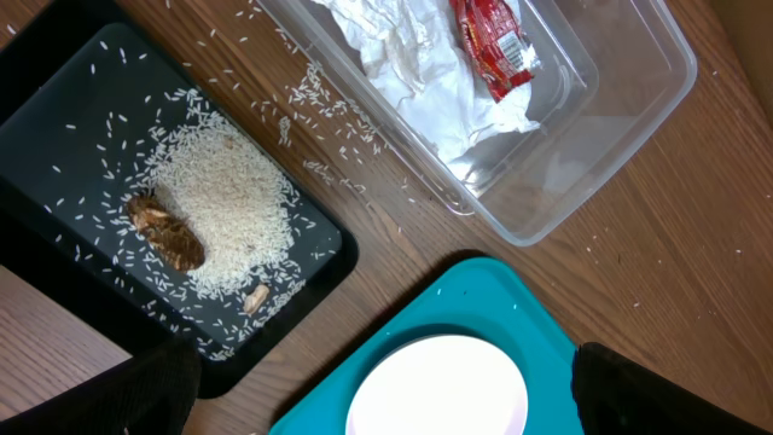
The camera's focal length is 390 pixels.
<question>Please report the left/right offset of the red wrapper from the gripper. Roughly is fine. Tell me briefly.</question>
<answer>It comes to 0.09 meters to the right.</answer>
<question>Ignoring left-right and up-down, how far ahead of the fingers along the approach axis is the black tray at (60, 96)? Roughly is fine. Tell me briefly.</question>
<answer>Approximately 0.22 meters.</answer>
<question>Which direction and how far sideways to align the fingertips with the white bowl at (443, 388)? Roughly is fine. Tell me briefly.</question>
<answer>My estimate is 0.05 meters to the right.</answer>
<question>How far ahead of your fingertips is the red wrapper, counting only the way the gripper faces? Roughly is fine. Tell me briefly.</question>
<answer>The red wrapper: 0.27 meters.</answer>
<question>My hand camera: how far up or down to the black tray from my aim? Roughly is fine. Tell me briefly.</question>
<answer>0.03 meters up.</answer>
